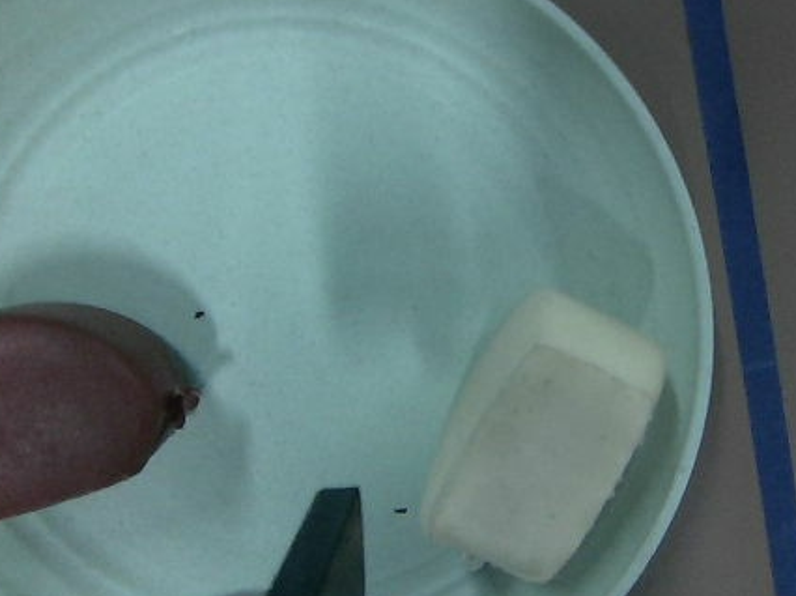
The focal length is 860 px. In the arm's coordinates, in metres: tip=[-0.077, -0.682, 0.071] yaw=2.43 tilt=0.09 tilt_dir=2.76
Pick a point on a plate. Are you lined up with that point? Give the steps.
Plate: at (288, 133)
Where the gripper would land: (567, 476)
Offset right in the image ≈ -0.062 m
Offset up in the image ≈ 0.072 m
Image right, in the arm's axes = (cos(yaw), sin(yaw)) = (cos(2.43), sin(2.43)) = (-0.757, 0.653)
Image up, in the arm's axes = (-sin(yaw), cos(yaw)) = (-0.653, -0.757)
Move = offset right × image right + offset up × image up = -0.062 × (-0.757, 0.653) + 0.072 × (-0.653, -0.757) = (0.000, -0.095) m
Goal = tip + move = (-0.077, -0.682) + (0.000, -0.095) = (-0.077, -0.777) m
Distance to move = √(0.000² + (-0.095)²) = 0.095 m
Lined up (within 0.02 m)? 0.095 ≥ 0.02, so no
